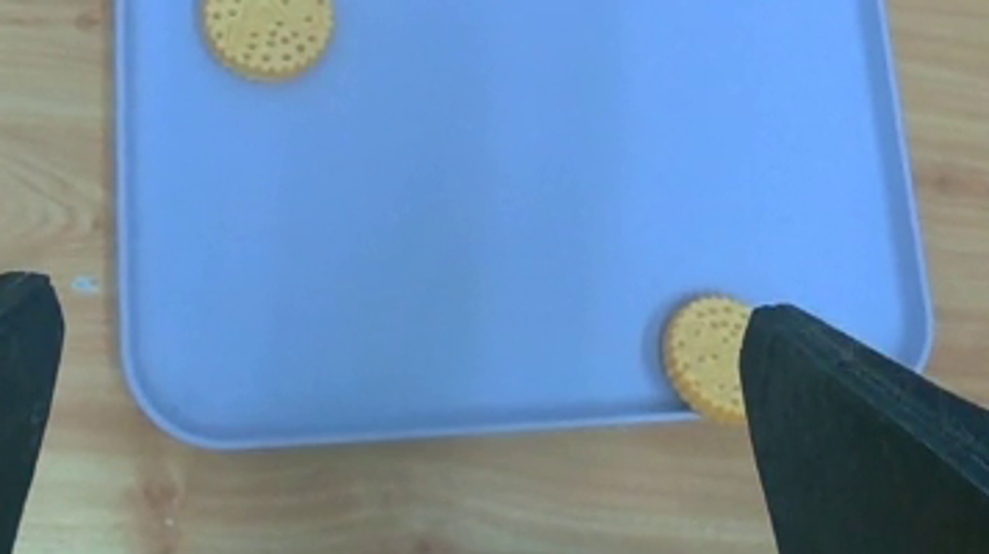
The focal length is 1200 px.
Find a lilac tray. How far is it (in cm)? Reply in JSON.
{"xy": [580, 139], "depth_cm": 45.8}
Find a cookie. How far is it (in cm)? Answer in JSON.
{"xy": [270, 23], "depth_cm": 43.6}
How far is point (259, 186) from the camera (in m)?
0.427
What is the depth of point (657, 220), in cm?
45.8
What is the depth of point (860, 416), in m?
0.111
